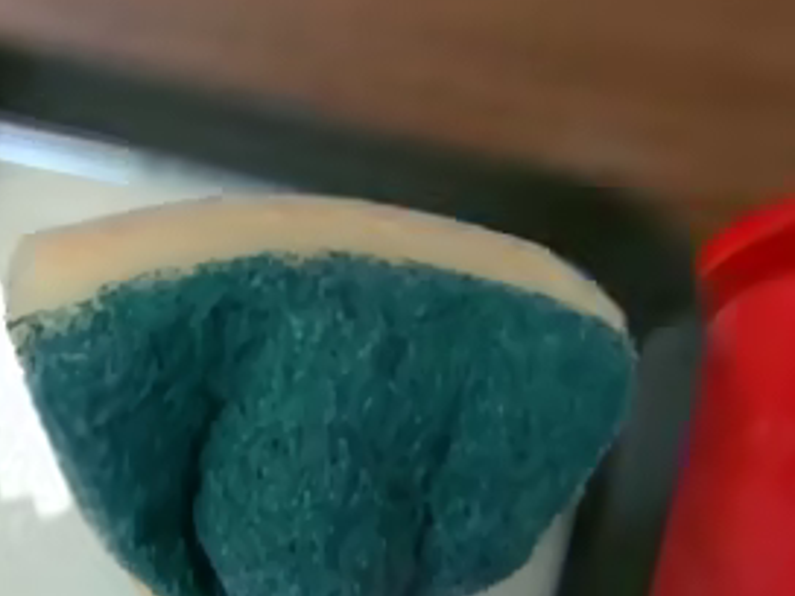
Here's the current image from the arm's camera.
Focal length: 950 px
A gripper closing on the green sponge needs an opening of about 39 mm.
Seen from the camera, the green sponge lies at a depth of 78 mm.
